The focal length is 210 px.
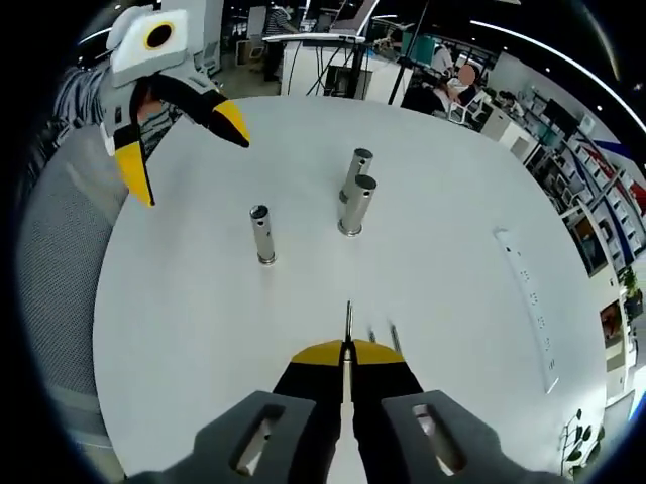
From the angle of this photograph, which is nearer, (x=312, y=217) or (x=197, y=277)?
(x=197, y=277)

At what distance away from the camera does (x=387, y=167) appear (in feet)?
1.001

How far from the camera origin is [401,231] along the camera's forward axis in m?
0.240

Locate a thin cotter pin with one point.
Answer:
[348, 321]

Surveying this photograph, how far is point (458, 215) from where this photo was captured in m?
0.281

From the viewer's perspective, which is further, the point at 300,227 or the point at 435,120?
the point at 435,120

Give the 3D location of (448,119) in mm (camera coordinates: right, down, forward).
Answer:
(1269, -1441, 1856)

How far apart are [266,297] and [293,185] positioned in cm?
14.2

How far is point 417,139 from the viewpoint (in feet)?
1.290

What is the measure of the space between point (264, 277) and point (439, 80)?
8.751ft

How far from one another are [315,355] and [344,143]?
0.320m

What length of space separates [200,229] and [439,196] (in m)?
0.325

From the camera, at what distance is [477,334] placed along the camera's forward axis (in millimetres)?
185

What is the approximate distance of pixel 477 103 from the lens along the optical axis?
2245 millimetres

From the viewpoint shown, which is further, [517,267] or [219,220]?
[517,267]

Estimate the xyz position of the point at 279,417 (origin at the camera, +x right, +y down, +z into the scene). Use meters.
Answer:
(-0.017, 0.051, 0.047)

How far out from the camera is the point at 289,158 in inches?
10.89

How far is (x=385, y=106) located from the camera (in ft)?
1.571
